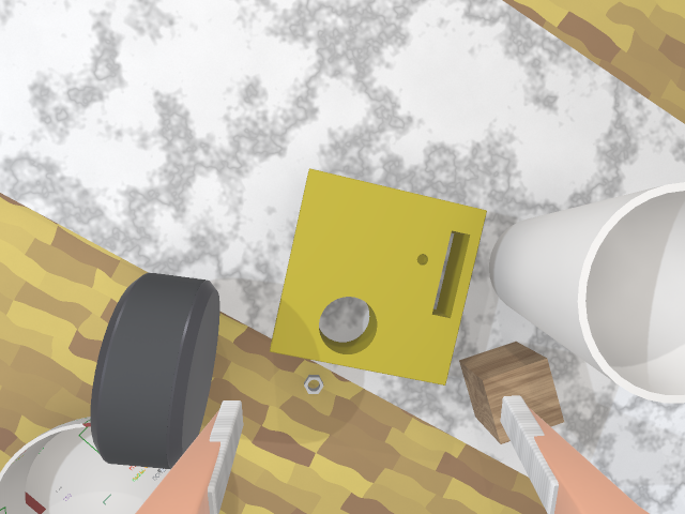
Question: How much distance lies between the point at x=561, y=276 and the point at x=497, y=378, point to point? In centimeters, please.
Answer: 8.3

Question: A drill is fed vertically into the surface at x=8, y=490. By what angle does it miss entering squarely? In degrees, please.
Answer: 78

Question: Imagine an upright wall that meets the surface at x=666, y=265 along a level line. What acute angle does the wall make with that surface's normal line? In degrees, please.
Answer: 84

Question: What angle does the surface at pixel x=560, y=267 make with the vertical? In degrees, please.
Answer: 6

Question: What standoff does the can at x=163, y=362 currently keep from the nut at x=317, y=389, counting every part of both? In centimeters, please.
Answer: 5.0

